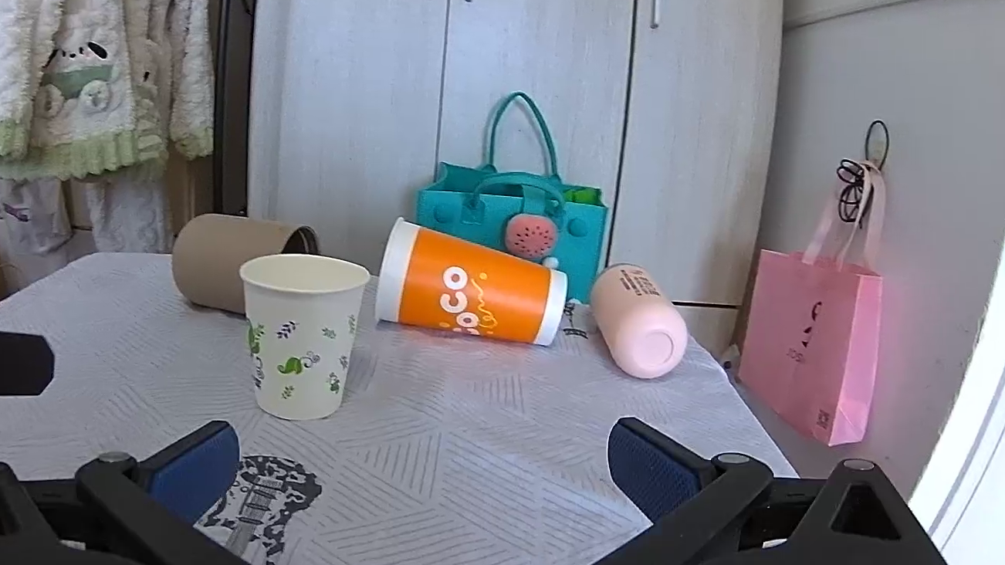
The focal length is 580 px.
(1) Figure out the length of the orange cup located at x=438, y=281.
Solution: about 5.3 inches
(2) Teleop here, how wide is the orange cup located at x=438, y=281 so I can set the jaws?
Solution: about 2.6 inches
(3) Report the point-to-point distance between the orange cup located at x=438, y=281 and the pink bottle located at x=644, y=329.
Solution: about 5.9 inches
